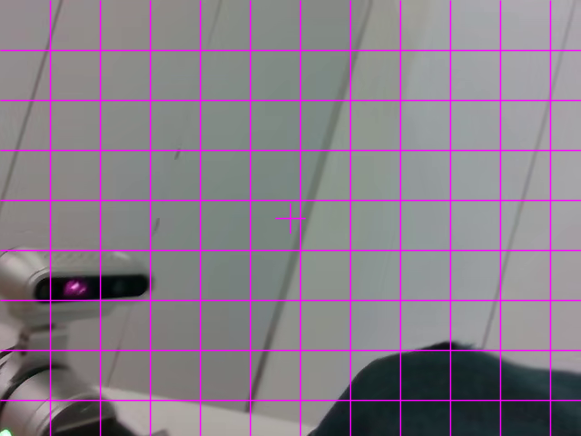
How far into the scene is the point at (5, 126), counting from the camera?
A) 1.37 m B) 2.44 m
A
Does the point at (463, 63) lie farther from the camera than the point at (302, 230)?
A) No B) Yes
A
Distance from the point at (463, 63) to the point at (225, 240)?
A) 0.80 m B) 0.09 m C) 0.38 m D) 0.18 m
A
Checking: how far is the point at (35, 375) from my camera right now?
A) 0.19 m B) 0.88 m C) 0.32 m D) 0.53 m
C
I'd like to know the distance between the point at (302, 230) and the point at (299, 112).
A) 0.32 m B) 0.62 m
A
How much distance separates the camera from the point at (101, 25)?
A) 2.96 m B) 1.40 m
B
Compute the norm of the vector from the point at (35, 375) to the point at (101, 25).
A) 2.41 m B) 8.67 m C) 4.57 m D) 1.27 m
D
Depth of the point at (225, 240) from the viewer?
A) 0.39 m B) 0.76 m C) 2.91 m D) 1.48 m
D
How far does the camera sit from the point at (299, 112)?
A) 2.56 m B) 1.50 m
B
